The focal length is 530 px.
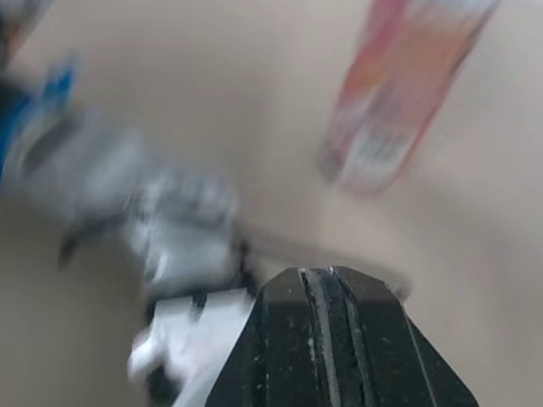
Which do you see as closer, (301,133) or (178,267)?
(178,267)

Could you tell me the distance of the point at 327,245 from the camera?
1.101ft

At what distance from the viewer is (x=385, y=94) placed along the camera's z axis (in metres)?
0.32

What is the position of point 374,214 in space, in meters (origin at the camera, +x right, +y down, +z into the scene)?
(0.070, 0.008, 0.360)

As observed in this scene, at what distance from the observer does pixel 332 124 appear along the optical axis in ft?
1.25

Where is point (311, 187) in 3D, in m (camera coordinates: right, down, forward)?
(0.027, -0.011, 0.365)

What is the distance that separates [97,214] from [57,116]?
0.06 m

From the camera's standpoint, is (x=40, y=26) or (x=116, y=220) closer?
(x=116, y=220)

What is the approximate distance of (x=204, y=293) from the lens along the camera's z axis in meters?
0.25

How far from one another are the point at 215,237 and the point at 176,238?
20 millimetres

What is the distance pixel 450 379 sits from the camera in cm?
6.5

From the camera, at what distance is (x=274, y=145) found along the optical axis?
38.3 centimetres

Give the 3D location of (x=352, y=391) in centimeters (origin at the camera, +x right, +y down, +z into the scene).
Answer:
(1.0, 2.2, 6.1)

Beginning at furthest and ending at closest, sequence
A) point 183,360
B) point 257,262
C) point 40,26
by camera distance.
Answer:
point 40,26, point 257,262, point 183,360

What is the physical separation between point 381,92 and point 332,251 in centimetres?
10.2

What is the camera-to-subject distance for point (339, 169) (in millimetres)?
378

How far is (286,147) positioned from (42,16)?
9.05 inches

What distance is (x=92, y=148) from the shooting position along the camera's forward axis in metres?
0.29

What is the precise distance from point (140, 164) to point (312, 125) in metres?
0.16

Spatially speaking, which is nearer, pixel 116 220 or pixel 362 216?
pixel 116 220

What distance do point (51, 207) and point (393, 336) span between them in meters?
0.26

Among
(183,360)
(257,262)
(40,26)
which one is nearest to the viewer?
(183,360)

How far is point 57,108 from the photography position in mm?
297
